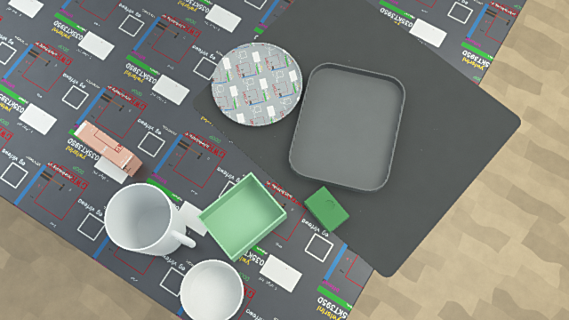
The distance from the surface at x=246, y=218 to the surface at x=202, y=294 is 14 centimeters.
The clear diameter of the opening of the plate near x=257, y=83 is 15 centimeters.
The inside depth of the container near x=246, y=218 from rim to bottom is 4 centimeters.
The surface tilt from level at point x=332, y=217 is 0 degrees.
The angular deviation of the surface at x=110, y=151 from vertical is 89 degrees.
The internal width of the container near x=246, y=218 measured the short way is 8 centimeters.
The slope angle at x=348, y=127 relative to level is 0 degrees.
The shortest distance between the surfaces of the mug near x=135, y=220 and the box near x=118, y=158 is 6 centimeters.
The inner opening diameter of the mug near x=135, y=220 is 9 centimeters.
